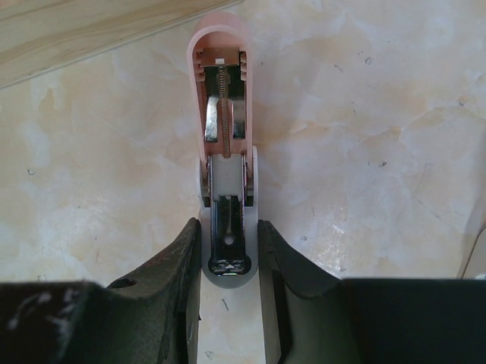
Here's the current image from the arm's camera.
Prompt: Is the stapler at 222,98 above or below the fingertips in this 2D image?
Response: Above.

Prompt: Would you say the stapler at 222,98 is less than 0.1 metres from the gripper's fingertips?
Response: Yes.

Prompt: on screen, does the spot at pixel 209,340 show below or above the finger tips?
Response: Below.

